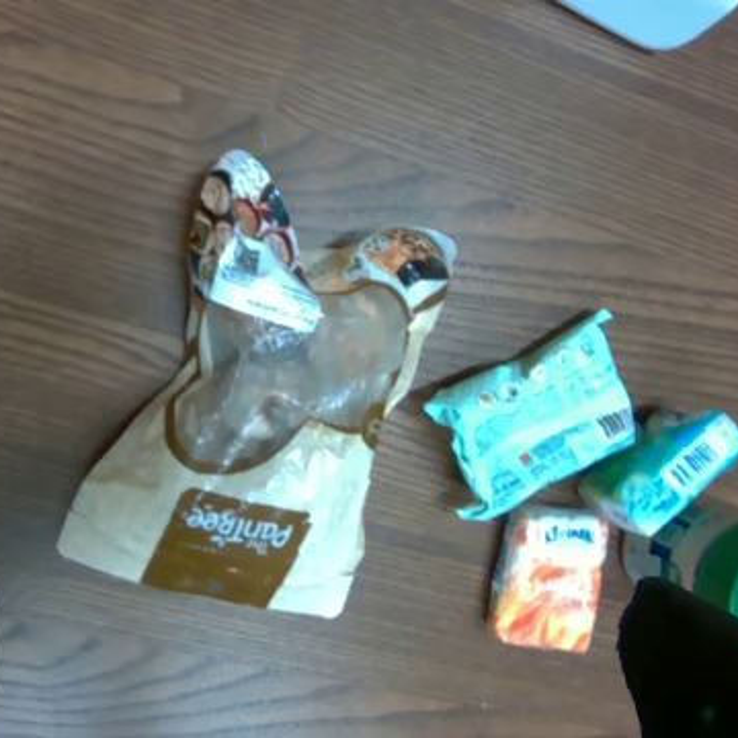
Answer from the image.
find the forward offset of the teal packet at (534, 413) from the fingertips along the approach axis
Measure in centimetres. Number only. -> 23.5
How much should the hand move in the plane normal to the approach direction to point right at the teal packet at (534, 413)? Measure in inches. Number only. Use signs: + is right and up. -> 4.8, -4.0
